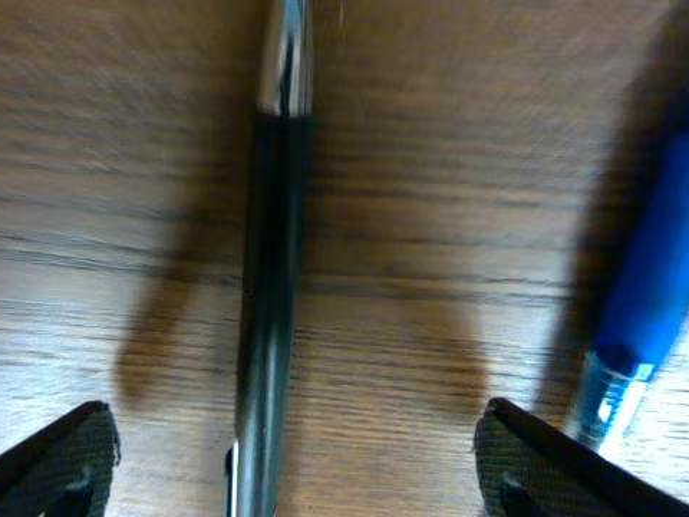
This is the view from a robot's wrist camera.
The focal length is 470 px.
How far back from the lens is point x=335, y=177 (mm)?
Roughly 79 mm.

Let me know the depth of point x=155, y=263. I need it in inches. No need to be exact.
Roughly 3 in.

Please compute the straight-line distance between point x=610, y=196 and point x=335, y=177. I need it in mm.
Roughly 47 mm.

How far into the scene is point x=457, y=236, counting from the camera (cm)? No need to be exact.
Roughly 9 cm.

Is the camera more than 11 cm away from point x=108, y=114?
No.

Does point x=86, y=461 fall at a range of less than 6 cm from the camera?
No.

